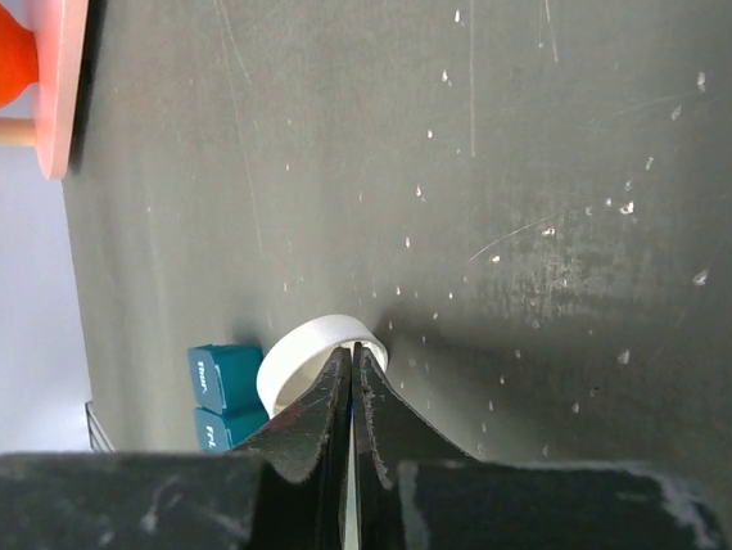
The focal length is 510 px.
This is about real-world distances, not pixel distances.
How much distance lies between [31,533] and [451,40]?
0.126m

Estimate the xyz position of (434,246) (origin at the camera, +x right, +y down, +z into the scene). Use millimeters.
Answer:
(19, -8, 137)

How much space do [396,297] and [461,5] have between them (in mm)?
79

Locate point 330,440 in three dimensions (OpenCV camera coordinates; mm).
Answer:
(-6, 28, 84)

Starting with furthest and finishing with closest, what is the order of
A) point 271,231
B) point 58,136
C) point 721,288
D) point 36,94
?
point 36,94 > point 58,136 > point 271,231 > point 721,288

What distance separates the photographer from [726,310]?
0.084m

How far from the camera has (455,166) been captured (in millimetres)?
128

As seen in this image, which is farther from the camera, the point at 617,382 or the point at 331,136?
the point at 331,136

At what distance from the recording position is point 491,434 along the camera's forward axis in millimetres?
128

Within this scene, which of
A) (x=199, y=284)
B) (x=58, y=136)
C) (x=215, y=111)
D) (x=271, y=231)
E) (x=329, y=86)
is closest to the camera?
(x=329, y=86)

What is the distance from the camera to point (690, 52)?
0.276 feet

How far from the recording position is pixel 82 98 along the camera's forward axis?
18.99 inches

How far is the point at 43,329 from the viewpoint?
710 millimetres

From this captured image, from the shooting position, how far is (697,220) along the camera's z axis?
0.086 meters

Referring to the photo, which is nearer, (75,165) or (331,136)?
(331,136)

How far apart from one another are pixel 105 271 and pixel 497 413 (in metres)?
0.487

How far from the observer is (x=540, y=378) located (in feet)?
0.376

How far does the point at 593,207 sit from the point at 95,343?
2.145 feet

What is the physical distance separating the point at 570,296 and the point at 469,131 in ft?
0.152

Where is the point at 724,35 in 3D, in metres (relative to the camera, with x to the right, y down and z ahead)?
(0.057, -0.038, 0.080)

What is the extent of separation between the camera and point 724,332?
0.084 metres

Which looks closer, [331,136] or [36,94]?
[331,136]

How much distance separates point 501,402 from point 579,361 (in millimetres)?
25
